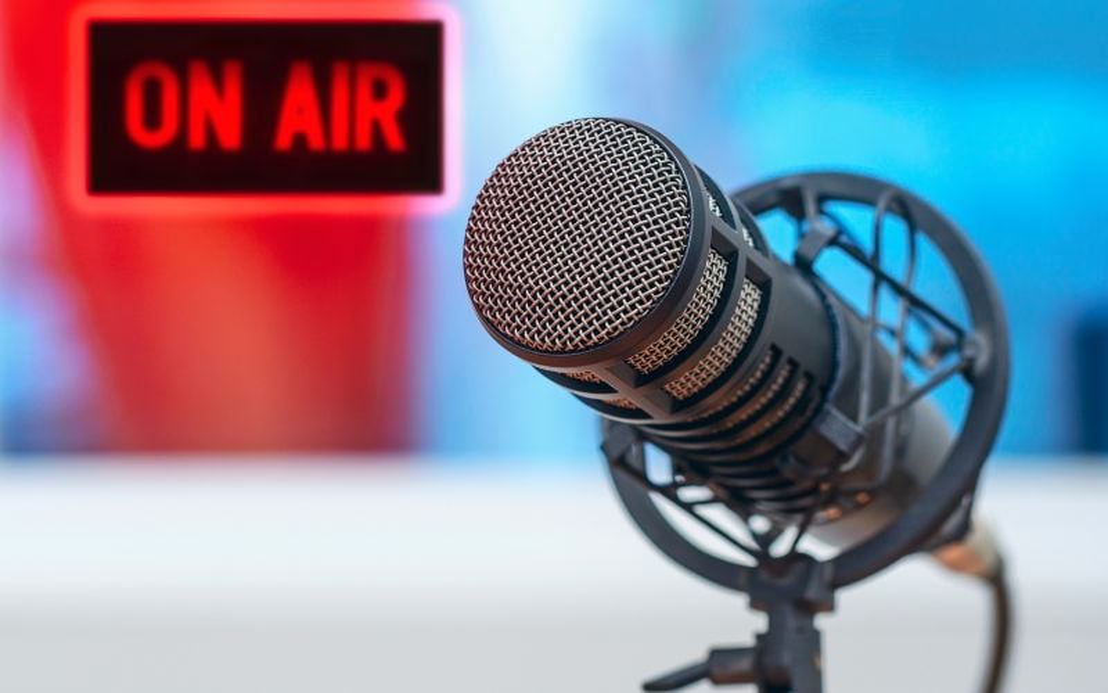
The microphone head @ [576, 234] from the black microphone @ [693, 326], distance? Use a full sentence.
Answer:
In the real scene, the microphone head @ [576, 234] and the black microphone @ [693, 326] are separated by 0.039 m, point to point.
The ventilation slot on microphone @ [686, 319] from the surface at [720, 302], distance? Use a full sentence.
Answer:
In the real scene, the ventilation slot on microphone @ [686, 319] and the surface at [720, 302] are separated by 0.014 m, point to point.
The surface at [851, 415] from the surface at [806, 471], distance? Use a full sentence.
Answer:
In the real scene, the surface at [851, 415] and the surface at [806, 471] are separated by 0.022 m, point to point.
